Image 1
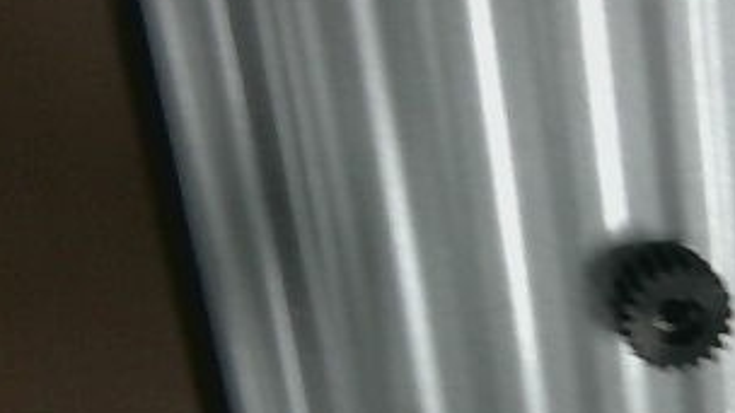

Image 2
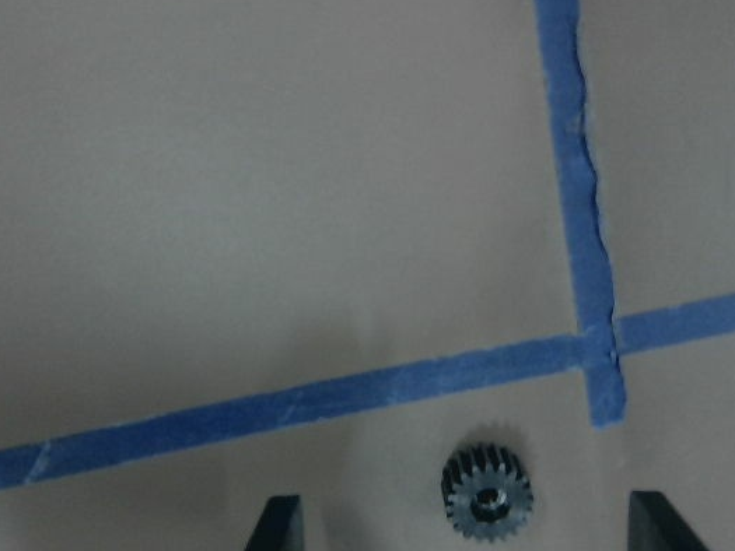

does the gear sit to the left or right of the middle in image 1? Right
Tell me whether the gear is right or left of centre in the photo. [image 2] Right
